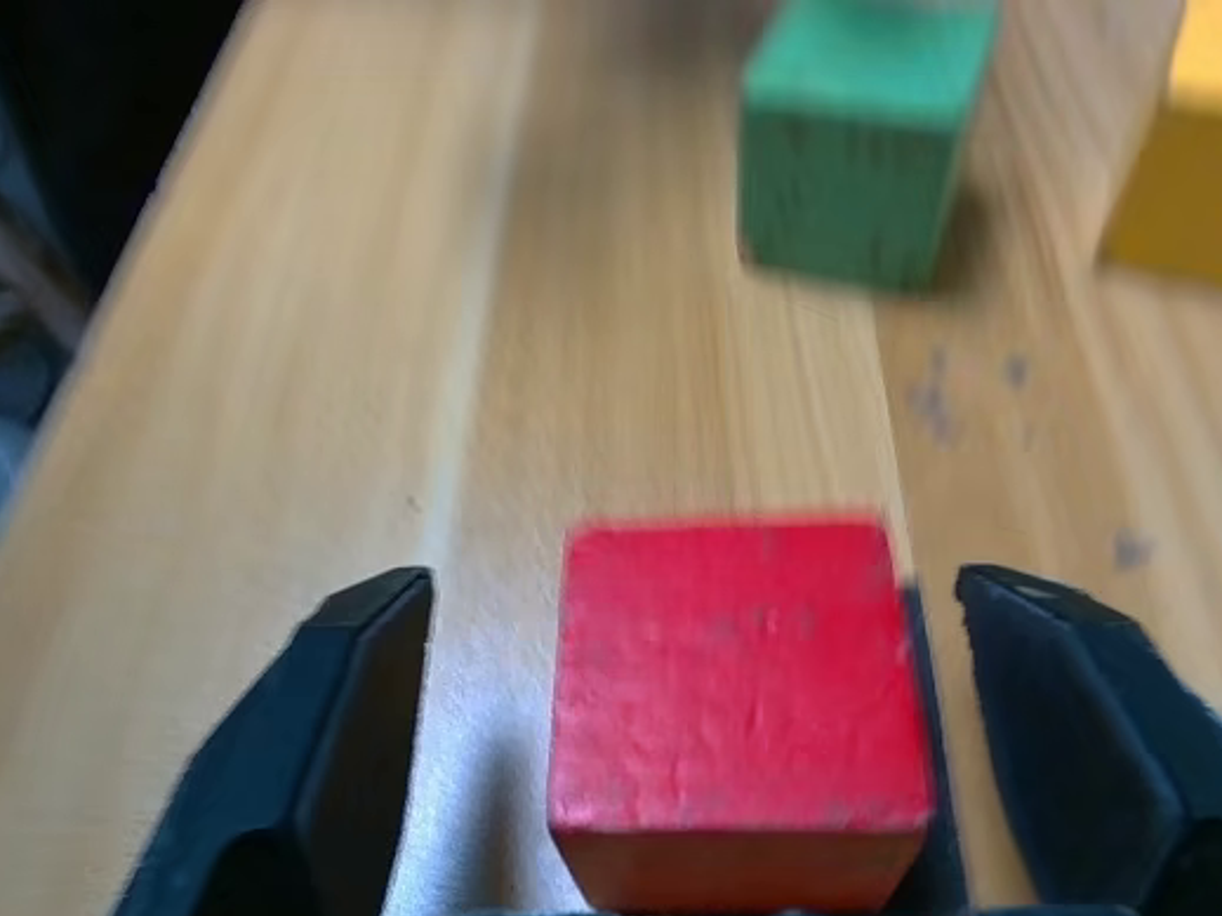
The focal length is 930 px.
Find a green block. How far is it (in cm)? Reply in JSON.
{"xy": [860, 88], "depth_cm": 16.5}
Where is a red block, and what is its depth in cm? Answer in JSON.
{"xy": [740, 764], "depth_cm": 9.8}
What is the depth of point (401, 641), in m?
0.109
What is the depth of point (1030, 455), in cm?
16.4
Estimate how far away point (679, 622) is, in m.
0.108
